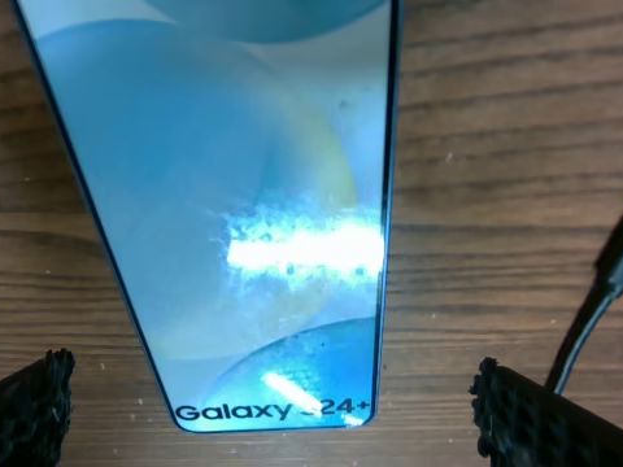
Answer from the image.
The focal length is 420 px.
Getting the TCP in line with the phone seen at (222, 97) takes 0.4 in left and 2.3 in up.
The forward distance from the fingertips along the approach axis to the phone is 0.8 in.
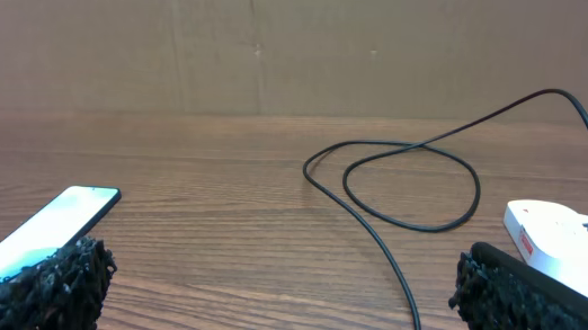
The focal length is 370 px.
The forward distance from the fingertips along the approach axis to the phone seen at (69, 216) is 9.9 in.
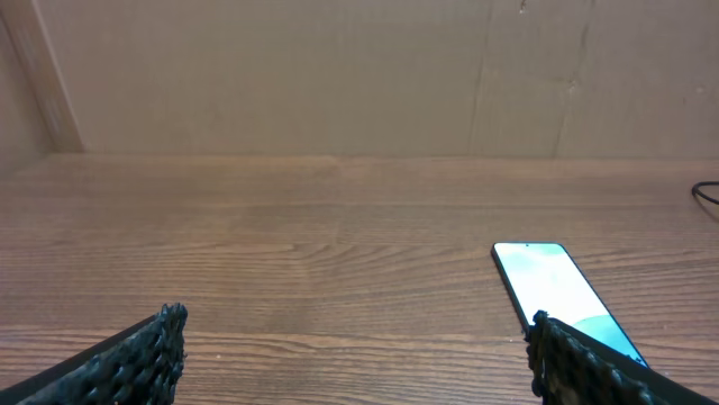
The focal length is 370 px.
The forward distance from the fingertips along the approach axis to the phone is 8.2 in.
